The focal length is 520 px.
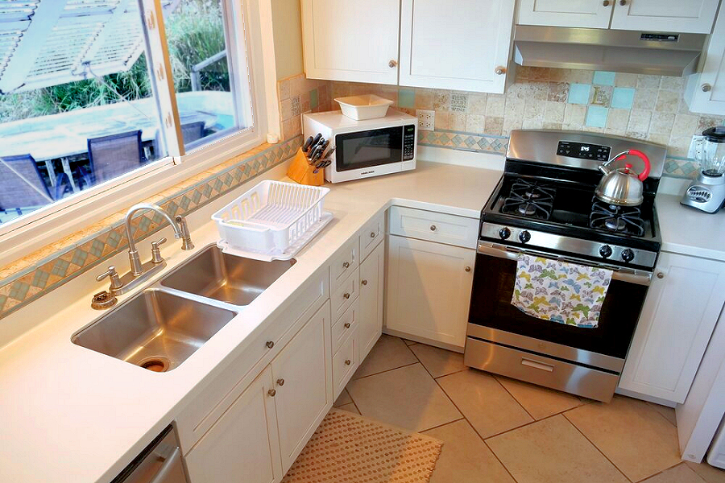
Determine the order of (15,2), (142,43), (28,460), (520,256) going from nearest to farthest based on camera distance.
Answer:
(28,460) → (15,2) → (142,43) → (520,256)

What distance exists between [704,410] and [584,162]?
118 centimetres

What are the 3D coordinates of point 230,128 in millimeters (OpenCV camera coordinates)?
(-611, -525, 2426)

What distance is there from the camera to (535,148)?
8.55ft

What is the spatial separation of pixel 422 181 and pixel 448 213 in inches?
13.3

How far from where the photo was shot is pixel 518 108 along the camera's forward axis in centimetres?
264

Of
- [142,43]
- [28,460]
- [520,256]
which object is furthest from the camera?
[520,256]

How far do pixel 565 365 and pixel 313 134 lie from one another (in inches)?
64.0

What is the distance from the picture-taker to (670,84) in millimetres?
2344

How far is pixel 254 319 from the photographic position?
157 centimetres

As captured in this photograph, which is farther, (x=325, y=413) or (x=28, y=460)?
(x=325, y=413)

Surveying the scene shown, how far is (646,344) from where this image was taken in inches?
90.0

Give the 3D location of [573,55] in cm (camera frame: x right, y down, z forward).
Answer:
(85, -75, 211)

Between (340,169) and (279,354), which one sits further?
(340,169)

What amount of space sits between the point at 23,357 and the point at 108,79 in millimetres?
949

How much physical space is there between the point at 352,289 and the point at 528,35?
130 centimetres

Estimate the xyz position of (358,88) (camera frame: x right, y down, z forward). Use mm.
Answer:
(-25, -851, 2918)

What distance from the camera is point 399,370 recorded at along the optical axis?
269cm

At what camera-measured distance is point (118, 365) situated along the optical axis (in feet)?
4.62

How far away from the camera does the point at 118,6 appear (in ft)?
5.87

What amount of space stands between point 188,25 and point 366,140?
92 cm

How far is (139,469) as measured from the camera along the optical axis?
4.00 ft

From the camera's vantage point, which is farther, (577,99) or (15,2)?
(577,99)
